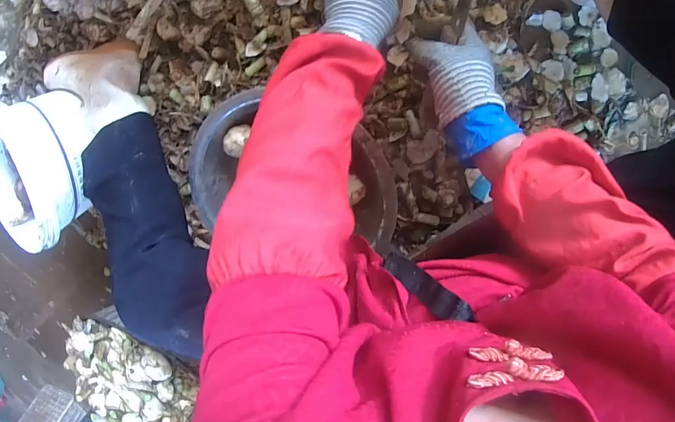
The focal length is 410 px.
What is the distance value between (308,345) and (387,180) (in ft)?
1.206

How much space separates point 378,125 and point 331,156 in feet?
0.942

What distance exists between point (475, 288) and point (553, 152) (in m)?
0.134

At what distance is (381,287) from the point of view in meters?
0.379

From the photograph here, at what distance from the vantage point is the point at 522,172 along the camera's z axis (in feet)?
1.057

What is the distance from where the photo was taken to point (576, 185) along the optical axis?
0.290 meters

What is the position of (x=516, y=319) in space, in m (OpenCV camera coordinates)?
(0.116, 0.077, 0.249)

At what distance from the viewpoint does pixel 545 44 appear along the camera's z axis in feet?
1.609

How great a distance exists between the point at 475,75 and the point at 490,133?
0.187 ft

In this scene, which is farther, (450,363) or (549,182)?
(549,182)

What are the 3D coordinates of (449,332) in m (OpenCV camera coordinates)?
(0.071, 0.083, 0.257)

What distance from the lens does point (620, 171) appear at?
0.312 metres

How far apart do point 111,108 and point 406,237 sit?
0.543m

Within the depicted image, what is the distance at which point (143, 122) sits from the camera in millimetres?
597

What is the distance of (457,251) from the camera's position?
1.619 feet

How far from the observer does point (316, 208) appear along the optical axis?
0.284 metres

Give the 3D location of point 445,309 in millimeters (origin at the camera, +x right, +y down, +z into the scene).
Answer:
(85, 83, 317)

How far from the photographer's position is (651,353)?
0.142m

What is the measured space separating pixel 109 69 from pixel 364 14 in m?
0.477
